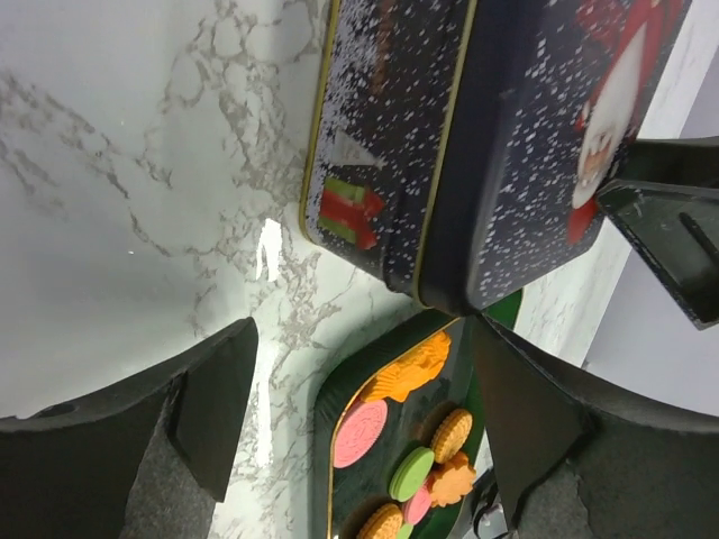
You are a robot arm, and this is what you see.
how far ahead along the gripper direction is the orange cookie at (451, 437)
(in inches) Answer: 1.5 in.
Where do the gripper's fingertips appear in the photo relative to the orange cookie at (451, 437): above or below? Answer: Above.
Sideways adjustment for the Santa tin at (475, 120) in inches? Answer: Right 1.2 in.
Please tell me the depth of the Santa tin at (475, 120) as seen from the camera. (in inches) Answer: 4.4 in.
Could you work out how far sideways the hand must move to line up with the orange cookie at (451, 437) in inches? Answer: Right 2.7 in.
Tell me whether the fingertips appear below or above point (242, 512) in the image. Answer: Above.
